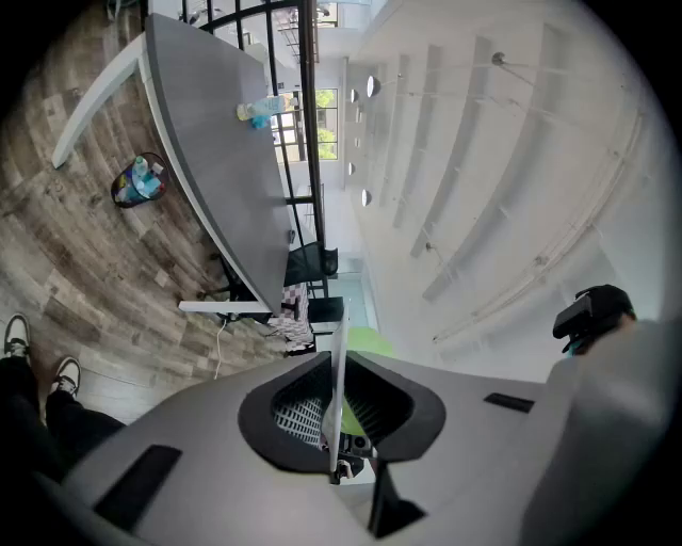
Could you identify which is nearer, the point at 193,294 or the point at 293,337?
the point at 193,294

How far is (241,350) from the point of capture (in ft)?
4.899

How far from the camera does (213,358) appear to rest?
3.398ft

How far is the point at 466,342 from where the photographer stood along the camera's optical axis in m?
2.426

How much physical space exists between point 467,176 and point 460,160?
1.375ft

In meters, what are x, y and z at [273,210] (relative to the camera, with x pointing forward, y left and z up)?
(0.868, 0.392, 0.356)

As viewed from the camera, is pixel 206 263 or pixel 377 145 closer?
pixel 206 263

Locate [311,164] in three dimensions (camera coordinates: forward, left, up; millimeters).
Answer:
(1023, 207, 766)

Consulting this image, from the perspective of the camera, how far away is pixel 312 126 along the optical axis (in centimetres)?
81.2

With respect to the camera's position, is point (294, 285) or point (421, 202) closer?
point (294, 285)

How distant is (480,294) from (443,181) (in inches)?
98.44

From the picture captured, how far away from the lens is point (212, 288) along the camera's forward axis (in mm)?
1160

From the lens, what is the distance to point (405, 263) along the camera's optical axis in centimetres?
462.1

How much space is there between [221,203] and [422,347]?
4.677m

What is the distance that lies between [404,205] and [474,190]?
2.438 meters

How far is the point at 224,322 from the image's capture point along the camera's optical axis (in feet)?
4.029

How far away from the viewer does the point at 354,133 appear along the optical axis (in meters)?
5.219

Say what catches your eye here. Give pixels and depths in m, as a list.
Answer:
- plate [339,368]: 0.098 m
